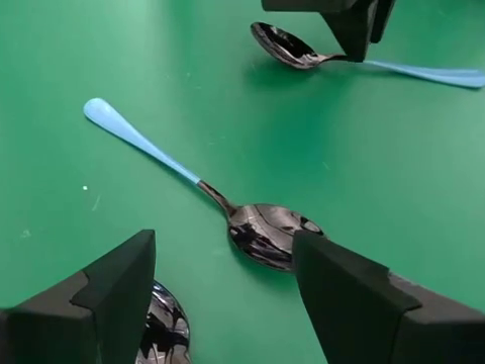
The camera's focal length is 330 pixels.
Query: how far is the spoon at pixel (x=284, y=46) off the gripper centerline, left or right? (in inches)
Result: right 2.4
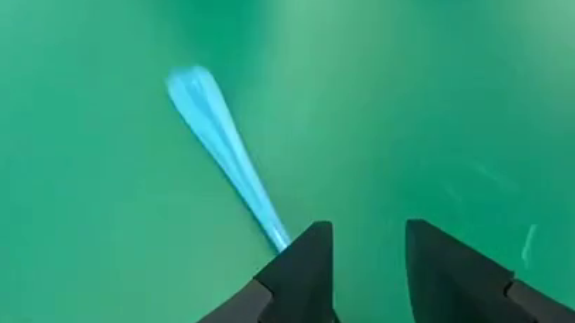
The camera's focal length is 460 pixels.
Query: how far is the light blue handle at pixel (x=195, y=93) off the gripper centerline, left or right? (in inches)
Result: left 2.7
